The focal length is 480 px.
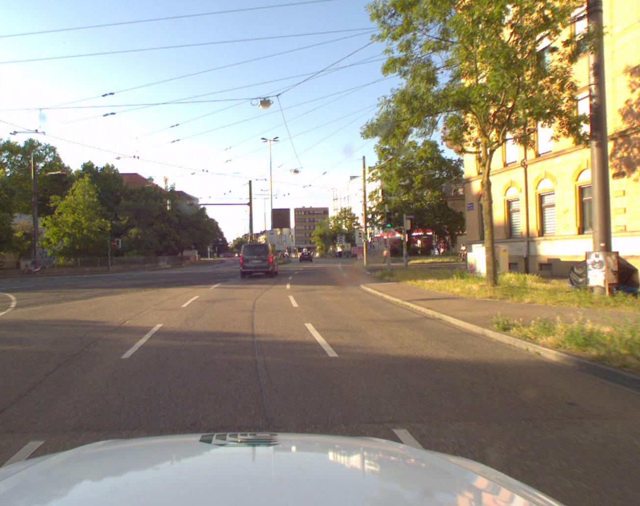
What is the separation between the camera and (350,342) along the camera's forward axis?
7822 millimetres

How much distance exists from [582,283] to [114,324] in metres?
12.5

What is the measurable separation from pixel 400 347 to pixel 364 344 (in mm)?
521

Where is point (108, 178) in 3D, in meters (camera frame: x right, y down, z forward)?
(-33.37, -11.48, 69.77)

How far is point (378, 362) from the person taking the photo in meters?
6.52

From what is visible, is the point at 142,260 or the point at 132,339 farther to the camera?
the point at 142,260

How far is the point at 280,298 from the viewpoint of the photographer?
47.2 ft

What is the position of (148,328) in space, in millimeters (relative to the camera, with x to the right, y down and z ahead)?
(-3385, 1456, 8837)

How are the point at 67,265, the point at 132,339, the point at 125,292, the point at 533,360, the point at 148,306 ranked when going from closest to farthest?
the point at 533,360
the point at 132,339
the point at 148,306
the point at 125,292
the point at 67,265

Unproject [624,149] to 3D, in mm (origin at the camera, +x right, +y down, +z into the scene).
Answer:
(10254, -3552, 18942)

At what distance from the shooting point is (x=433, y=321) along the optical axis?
997cm

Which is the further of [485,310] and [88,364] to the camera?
[485,310]

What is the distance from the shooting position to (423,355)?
7.05m

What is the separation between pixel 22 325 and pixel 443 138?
583 inches

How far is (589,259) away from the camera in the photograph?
13.7 meters

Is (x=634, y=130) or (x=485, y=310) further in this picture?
(x=634, y=130)

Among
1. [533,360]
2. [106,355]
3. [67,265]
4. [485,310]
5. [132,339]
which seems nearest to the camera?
[106,355]

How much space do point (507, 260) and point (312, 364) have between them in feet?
54.2

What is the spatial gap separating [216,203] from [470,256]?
2633 cm

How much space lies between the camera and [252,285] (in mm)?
19112

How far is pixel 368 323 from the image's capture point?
9.82 m

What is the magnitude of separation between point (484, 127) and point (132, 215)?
51.5m

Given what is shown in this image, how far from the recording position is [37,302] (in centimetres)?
1301
